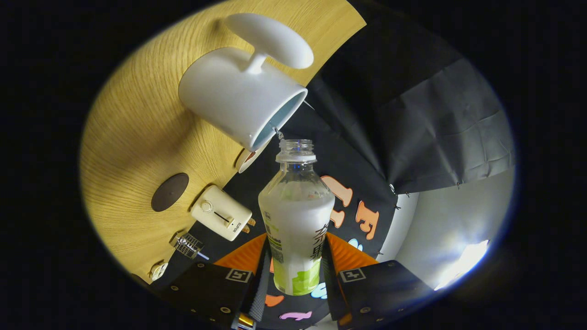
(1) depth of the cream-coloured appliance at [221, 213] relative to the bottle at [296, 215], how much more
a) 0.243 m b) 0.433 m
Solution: a
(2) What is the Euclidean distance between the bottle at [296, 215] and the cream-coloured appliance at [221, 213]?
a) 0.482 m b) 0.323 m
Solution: b
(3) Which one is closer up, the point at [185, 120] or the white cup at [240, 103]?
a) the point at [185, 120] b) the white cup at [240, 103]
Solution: b
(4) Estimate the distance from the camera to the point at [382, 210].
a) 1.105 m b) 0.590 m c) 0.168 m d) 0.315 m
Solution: a
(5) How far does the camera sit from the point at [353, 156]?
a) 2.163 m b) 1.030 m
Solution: b
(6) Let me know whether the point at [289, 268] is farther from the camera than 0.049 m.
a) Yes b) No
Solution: a
